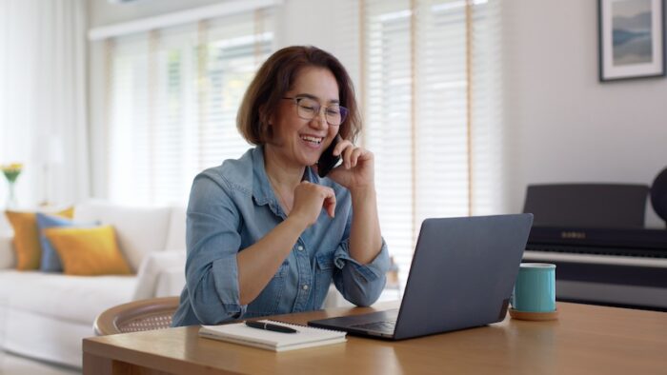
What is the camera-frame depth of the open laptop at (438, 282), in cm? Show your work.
Edges: (310, 321), (508, 309)
Physical size across the line of sight ≈ 33.0 cm
Size in pixels = √((508 - 310)² + (321 - 309)²) = 198 px
Focal length ≈ 830 px
Distance = focal length × physical size / size in pixels = 830 × 33.0 / 198 = 138.3 cm
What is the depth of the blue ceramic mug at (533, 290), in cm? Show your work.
Edges: (533, 262), (533, 312)
Physical size across the line of sight ≈ 9.5 cm
Size in pixels = 312 - 262 = 50 px
Distance = focal length × physical size / size in pixels = 830 × 9.5 / 50 = 157.7 cm
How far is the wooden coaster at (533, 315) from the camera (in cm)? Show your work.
Edges: (509, 314), (557, 316)
Physical size across the line of sight ≈ 9.0 cm
Size in pixels = √((557 - 509)² + (316 - 314)²) = 48 px
Distance = focal length × physical size / size in pixels = 830 × 9.0 / 48 = 155.6 cm
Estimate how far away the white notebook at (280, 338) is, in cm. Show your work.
Edges: (198, 332), (345, 340)
Physical size across the line of sight ≈ 22.4 cm
Size in pixels = √((345 - 198)² + (340 - 332)²) = 147 px
Distance = focal length × physical size / size in pixels = 830 × 22.4 / 147 = 126.5 cm
